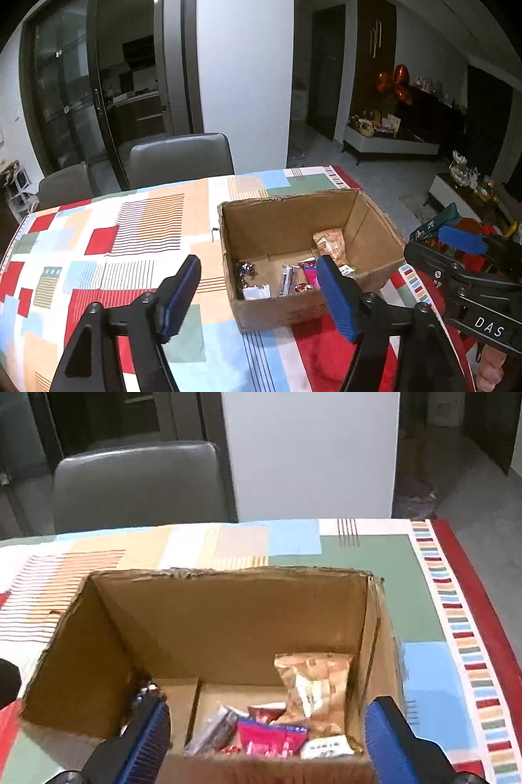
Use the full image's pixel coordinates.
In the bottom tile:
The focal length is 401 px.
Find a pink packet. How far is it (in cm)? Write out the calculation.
Pixel: (264, 739)
Edges: (235, 734), (302, 746)
Apparent size = sqrt((302 - 235)**2 + (746 - 734)**2) = 68 px
True size ~ 5.7 cm
Distance from the camera = focal length * true size / apparent size = 401 * 5.7 / 68 = 33.6 cm
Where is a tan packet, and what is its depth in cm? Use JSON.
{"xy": [317, 684], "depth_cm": 32.5}
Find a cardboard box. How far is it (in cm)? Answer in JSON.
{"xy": [235, 642], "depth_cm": 34.2}
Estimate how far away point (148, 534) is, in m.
0.628
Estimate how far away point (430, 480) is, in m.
2.244
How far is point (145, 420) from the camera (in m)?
3.065
